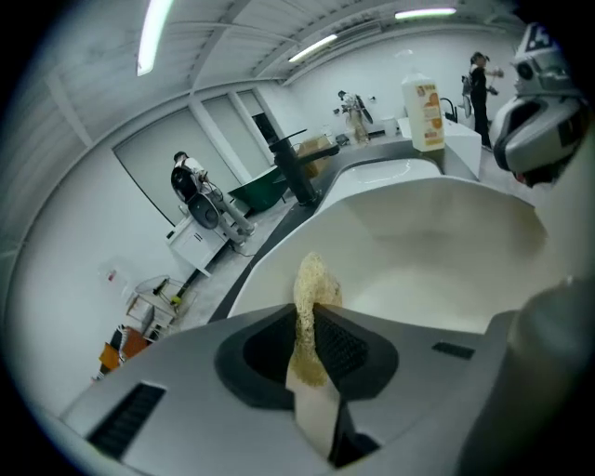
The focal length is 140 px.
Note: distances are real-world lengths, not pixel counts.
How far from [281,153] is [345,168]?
28.7 centimetres

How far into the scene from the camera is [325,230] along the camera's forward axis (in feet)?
0.522

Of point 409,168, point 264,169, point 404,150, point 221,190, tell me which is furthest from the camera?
point 264,169

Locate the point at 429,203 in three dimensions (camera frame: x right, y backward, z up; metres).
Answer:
(0.142, -0.120, 0.037)

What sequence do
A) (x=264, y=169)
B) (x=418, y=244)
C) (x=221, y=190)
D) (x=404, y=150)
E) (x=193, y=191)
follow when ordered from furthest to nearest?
(x=264, y=169), (x=221, y=190), (x=193, y=191), (x=404, y=150), (x=418, y=244)

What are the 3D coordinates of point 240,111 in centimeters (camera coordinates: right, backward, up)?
(-136.2, -242.6, 287.6)

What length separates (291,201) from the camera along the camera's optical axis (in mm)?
2438

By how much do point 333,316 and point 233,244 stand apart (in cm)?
243.5

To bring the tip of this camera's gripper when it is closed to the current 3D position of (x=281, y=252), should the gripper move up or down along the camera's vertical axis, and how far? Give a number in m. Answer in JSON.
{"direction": "up", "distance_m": 0.037}

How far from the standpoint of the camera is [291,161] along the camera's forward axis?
1.045 ft

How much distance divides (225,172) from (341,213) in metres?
3.165

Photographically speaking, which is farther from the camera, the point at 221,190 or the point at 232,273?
the point at 221,190

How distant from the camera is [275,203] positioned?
2713 millimetres

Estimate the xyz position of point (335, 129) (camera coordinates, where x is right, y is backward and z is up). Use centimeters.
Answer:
(109.5, -370.0, 335.0)

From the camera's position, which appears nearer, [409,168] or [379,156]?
[409,168]

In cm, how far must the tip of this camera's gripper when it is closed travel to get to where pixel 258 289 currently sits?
5.5

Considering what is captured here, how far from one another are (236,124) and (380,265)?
3808mm

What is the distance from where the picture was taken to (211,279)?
5.959 ft

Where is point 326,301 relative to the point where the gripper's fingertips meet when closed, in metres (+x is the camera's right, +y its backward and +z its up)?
(0.015, -0.004, -0.003)

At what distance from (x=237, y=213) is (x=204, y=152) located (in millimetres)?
1586

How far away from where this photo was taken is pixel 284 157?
31.4 centimetres

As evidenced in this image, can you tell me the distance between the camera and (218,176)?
245.5 cm

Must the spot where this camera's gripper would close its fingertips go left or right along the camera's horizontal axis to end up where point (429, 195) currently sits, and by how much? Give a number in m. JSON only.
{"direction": "right", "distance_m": 0.132}

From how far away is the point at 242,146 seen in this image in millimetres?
2691

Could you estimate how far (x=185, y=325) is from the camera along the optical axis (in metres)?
1.340

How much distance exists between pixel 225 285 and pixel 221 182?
80.97 inches
